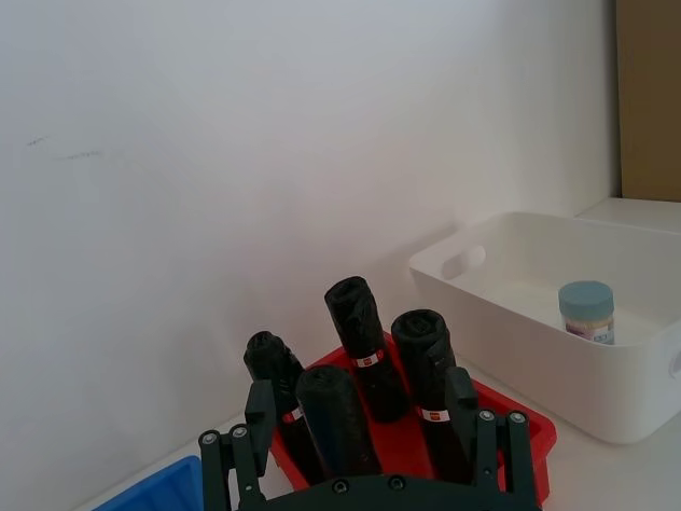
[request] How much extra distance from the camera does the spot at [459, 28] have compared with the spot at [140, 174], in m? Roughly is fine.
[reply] About 0.15 m.
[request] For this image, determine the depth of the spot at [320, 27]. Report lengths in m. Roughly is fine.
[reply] About 0.50 m.
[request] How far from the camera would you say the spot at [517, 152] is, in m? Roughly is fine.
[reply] About 0.69 m.
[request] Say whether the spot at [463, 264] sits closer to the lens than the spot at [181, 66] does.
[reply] No.
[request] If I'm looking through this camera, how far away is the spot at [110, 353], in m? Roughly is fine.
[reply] About 0.46 m.
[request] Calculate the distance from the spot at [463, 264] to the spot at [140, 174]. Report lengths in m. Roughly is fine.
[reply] About 0.43 m.
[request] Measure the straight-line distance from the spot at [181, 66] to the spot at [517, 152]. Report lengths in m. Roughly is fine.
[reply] About 0.52 m.
